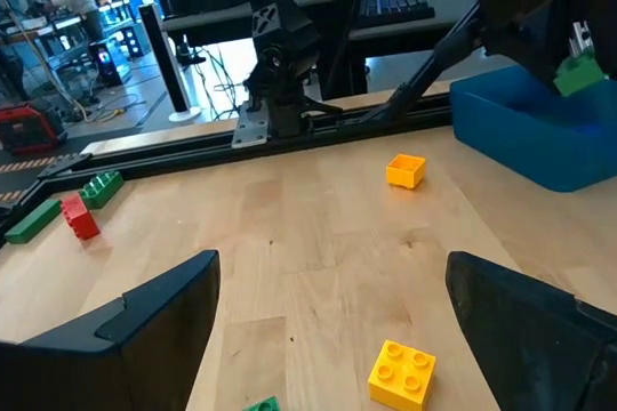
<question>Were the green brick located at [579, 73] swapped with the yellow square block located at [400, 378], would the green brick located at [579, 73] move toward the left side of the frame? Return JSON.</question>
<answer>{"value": "yes"}</answer>
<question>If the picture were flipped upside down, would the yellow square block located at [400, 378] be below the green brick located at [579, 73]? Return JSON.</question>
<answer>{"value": "no"}</answer>
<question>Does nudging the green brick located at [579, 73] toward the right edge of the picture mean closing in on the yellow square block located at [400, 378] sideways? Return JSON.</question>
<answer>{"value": "no"}</answer>
